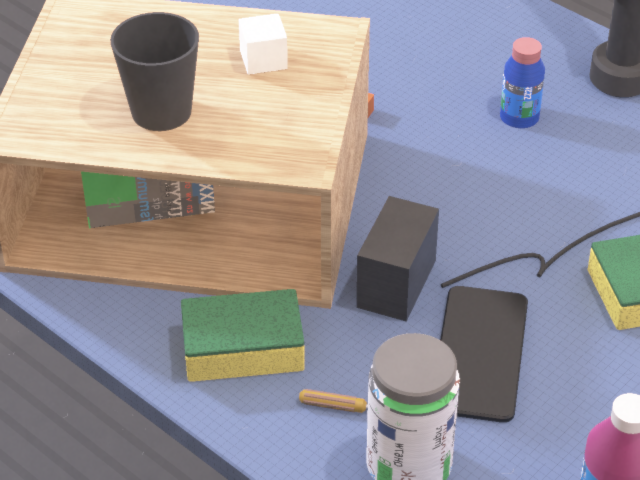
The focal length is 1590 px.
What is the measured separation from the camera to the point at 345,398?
4.724 feet

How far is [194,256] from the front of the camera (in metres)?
1.578

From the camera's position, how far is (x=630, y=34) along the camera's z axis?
5.655 feet

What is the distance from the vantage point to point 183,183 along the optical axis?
62.54 inches

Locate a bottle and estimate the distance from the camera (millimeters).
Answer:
(523, 84), 1691 millimeters

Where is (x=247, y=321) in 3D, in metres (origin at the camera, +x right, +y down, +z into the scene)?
(-0.067, 0.075, 1.472)

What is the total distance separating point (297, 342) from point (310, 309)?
90 mm

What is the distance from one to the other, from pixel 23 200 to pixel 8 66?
1812 millimetres

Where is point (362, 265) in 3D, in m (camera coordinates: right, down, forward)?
(0.040, 0.024, 1.496)

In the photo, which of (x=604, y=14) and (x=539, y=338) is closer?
(x=539, y=338)

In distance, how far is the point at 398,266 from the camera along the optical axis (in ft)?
4.852

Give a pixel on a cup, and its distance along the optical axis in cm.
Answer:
(157, 84), 144.1 cm

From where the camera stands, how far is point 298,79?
1.546m

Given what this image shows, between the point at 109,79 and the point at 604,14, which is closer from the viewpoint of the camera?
the point at 109,79

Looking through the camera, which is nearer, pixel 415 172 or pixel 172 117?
pixel 172 117

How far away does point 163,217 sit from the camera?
1.615 metres

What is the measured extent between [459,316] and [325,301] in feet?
0.424

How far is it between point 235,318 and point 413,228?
0.628 feet

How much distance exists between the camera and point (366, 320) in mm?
1528
